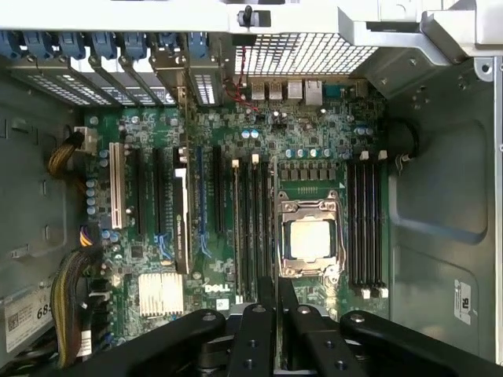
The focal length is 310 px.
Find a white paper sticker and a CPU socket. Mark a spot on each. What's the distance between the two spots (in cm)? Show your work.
White paper sticker: at (461, 288), depth ≈ 23.5 cm
CPU socket: at (310, 224), depth ≈ 32.9 cm
Difference in the image plane ≈ 10.7 cm
Depth difference = 32.9 − 23.5 = 9.4 cm
Straight-line distance = √(difference in the image plane² + depth difference²) = √(10.7² + 9.4²) = 14.2 cm
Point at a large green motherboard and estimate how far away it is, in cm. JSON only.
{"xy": [308, 141], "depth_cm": 33.3}
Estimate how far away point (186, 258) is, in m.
0.26
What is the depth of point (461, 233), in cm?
23.3
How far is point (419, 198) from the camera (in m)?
0.29
